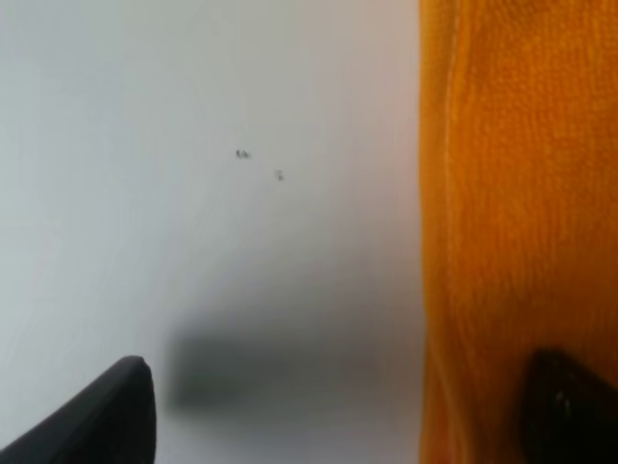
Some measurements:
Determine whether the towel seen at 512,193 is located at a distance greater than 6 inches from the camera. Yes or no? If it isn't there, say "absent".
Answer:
No.
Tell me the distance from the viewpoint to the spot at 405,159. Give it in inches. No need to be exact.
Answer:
Roughly 5 inches.
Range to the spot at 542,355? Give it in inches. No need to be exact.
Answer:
Roughly 4 inches.
